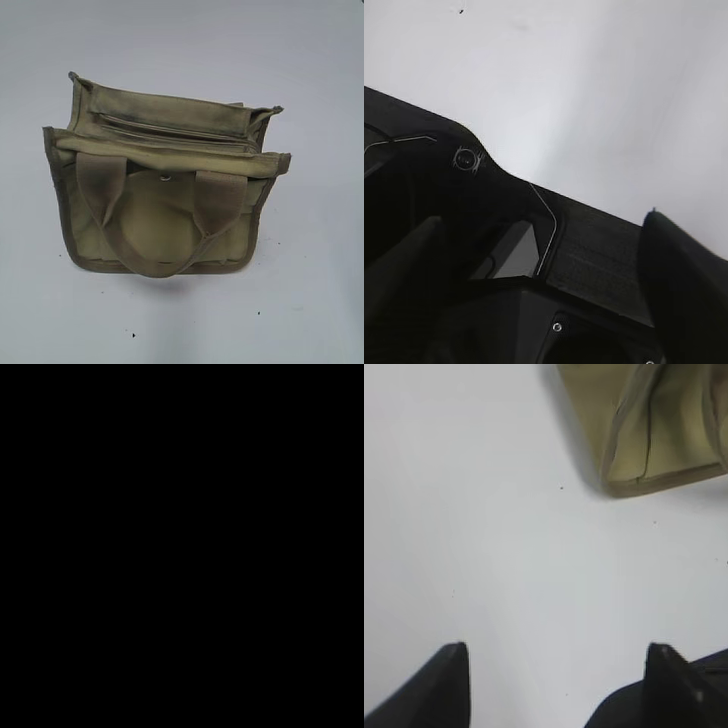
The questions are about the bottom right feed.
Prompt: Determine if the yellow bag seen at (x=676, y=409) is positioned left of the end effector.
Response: no

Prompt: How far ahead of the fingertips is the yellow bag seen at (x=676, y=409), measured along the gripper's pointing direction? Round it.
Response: 27 cm

